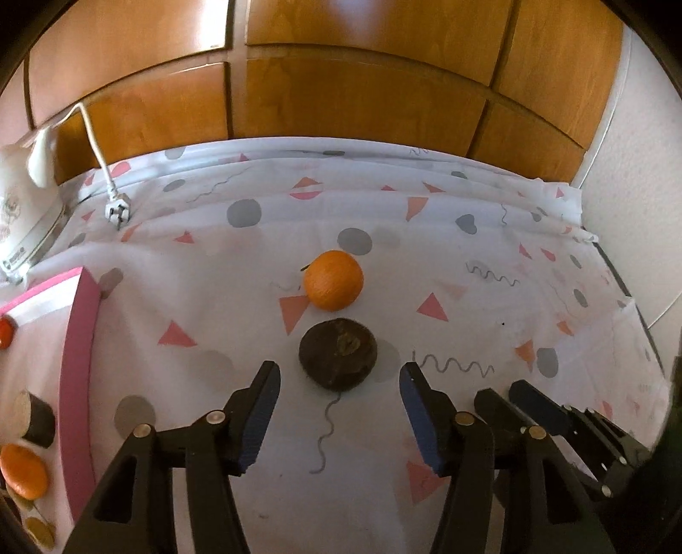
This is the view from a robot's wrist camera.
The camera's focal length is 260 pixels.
What width must the gripper clear to close on the dark brown round fruit at column 338, row 360 (millimeters)? Number only.
Answer:
42
I need to know which is nearer the camera, the dark brown round fruit at column 338, row 360 or the patterned cloth at column 469, row 264.
Answer:
dark brown round fruit
What's the spatial distance between the patterned cloth at column 469, row 264 and the dark brown round fruit at column 338, row 360 (millimeters)? Number only.
Answer:
167
